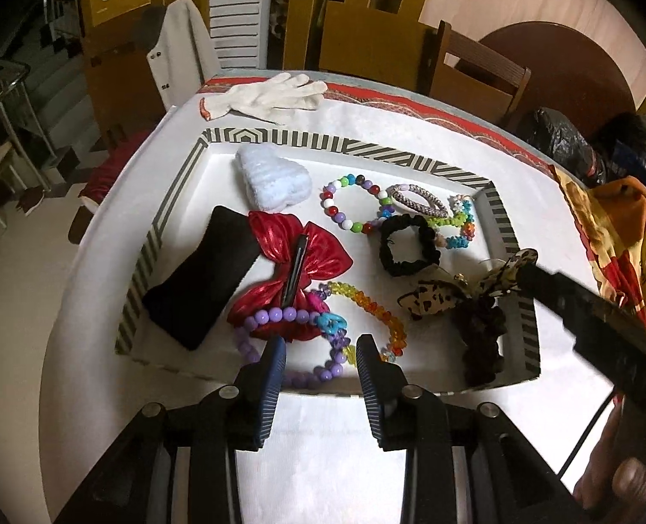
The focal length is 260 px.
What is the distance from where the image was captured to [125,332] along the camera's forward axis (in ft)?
0.446

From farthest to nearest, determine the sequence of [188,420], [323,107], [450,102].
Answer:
[450,102] → [323,107] → [188,420]

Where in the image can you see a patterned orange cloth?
(622, 227)

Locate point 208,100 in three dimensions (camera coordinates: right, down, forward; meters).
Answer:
(-0.168, -0.242, 0.310)

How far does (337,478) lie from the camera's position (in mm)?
138

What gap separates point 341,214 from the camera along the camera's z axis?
0.230 meters

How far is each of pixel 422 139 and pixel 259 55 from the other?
2.637ft

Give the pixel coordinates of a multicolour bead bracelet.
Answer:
(352, 202)

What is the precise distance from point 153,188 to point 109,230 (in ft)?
0.214

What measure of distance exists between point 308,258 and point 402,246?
0.093 metres

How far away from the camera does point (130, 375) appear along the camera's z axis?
0.148m

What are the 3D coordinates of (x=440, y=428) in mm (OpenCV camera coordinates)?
(33, 46, 58)

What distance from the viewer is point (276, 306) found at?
17.4 centimetres

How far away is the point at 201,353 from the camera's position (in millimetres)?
165

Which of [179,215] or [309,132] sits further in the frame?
[309,132]

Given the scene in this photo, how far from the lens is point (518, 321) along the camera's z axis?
19.7 centimetres

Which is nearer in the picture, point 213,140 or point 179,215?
point 179,215

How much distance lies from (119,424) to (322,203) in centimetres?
26.4

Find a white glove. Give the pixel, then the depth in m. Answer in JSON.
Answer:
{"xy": [270, 97], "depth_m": 0.323}

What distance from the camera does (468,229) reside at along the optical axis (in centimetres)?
25.0

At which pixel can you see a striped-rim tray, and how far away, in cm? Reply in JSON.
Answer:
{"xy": [506, 227], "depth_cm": 23.5}

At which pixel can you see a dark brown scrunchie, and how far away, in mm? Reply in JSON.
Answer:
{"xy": [483, 343], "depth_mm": 177}

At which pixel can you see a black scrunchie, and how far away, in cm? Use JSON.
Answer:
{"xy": [408, 247], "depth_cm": 23.5}
